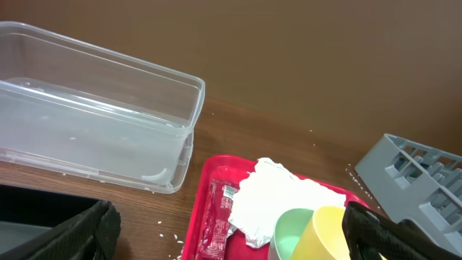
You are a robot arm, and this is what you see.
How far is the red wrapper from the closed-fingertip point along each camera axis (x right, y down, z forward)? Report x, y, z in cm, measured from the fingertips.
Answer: (-1.4, 8.1, 17.4)
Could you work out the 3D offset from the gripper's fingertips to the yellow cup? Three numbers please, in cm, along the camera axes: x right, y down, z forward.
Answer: (8.0, 6.8, 11.1)
